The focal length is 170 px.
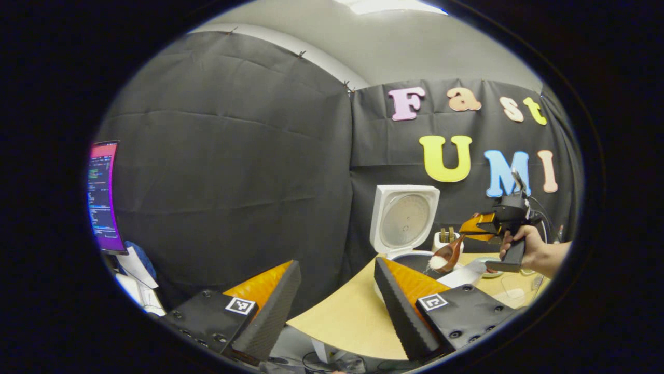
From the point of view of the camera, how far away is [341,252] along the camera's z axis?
1.118 m

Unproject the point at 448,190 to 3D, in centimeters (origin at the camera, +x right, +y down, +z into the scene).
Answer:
(69.3, 1.1, 81.2)

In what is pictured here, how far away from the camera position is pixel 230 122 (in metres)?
0.543

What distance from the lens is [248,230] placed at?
627 millimetres

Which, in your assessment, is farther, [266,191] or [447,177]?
[447,177]

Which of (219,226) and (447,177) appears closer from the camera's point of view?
(219,226)

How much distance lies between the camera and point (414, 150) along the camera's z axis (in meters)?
0.950

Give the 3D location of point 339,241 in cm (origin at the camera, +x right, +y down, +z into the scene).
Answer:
(5.1, 41.1, 110.3)

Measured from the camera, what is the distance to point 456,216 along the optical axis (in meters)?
0.772

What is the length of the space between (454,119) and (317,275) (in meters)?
1.474

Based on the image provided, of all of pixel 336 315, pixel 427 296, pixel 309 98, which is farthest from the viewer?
pixel 309 98

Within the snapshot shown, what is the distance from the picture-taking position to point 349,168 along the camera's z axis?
4.037 feet

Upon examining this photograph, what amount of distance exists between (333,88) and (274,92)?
0.623 metres

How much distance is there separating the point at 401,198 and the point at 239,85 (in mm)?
866

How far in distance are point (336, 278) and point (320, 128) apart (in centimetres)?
119.4

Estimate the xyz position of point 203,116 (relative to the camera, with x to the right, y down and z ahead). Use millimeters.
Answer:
(-504, -326, 440)

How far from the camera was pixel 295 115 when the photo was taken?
0.828 m

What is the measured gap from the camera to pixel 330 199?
104.7 centimetres

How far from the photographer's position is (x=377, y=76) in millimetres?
2330

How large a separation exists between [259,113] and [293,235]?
0.713 metres

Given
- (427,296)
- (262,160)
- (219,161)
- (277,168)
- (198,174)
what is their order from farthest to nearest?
(277,168) > (262,160) > (219,161) > (198,174) > (427,296)

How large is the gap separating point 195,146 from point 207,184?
0.173m

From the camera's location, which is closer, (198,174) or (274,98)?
(198,174)
